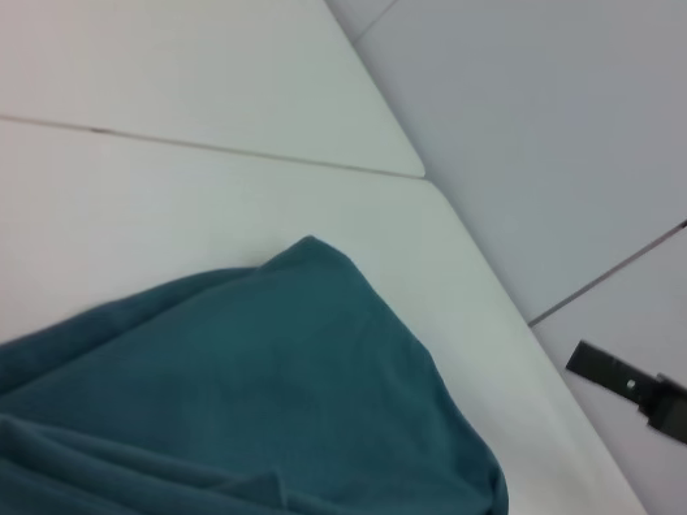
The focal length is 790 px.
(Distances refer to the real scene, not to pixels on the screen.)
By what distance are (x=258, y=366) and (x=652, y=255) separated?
0.47 m

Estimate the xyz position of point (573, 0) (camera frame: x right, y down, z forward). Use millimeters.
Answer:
(229, -257, 800)

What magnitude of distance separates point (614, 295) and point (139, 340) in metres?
0.54

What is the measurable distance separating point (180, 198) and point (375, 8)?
51.9cm

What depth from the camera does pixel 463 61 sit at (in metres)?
0.87

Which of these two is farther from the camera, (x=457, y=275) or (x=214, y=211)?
(x=457, y=275)

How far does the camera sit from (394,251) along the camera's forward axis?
68.6 centimetres

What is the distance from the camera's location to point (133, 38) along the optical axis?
565 mm

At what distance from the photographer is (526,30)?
82.6cm

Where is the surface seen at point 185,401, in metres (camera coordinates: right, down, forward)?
(-0.076, 0.069, 0.379)

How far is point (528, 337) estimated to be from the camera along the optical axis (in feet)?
2.63

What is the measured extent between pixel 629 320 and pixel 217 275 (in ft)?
1.55

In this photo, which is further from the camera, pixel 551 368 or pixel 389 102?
pixel 389 102

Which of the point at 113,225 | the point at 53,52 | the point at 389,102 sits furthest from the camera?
the point at 389,102

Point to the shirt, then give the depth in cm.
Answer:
[208, 419], 38.3 cm

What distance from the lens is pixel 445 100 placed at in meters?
0.88

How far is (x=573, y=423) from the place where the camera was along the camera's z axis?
2.483 feet

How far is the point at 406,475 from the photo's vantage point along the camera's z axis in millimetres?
483
